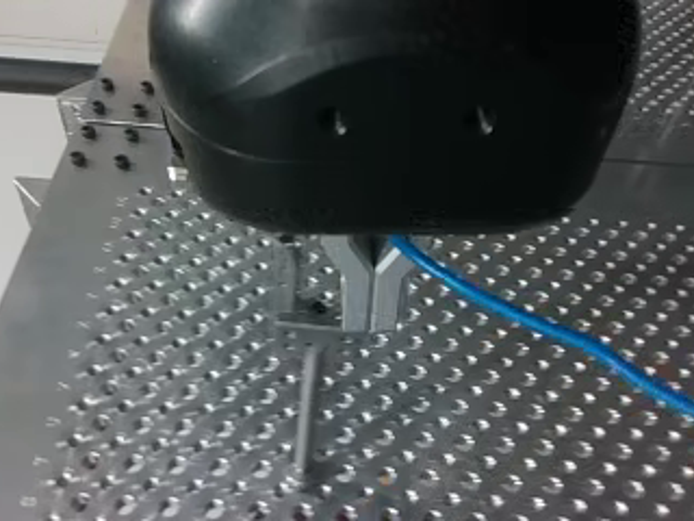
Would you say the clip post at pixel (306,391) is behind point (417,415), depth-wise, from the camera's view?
Nope

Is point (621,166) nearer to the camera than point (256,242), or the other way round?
Point (256,242)

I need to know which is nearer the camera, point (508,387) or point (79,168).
Point (508,387)

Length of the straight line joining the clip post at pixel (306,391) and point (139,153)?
Approximately 0.271 m

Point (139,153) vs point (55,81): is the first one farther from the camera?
Nope

